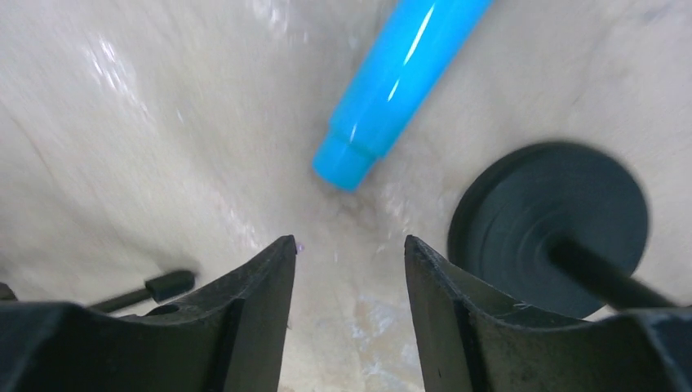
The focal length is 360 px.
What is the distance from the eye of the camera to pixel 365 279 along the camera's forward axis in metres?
0.201

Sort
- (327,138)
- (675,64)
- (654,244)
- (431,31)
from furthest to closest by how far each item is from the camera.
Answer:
(654,244) → (675,64) → (327,138) → (431,31)

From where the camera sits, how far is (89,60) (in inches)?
6.12

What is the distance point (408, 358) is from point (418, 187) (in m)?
0.111

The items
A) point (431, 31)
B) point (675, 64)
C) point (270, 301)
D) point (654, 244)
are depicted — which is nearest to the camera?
point (270, 301)

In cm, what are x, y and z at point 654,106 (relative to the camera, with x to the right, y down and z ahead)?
(15.9, -5.0, 18.5)

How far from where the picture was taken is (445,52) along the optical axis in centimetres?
13.2

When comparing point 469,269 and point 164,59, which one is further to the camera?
point 469,269

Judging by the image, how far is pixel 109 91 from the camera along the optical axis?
0.160 m

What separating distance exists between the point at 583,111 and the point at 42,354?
8.65 inches

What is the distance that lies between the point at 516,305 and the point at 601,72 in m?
0.160

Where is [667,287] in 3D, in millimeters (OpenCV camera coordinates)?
(200, 55, 222)

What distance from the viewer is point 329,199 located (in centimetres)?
18.5

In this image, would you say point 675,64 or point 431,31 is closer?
point 431,31

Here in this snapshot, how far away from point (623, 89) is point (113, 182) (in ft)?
0.858

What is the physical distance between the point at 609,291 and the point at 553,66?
10.9cm

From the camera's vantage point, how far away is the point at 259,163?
17.6 centimetres

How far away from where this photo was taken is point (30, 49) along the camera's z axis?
152 mm

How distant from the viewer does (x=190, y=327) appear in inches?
2.26

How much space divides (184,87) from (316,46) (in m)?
0.063

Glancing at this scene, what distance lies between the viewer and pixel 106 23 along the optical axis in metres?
0.152

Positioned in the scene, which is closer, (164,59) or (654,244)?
(164,59)

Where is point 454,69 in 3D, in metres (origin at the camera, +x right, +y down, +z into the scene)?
(0.049, -0.063, 0.170)
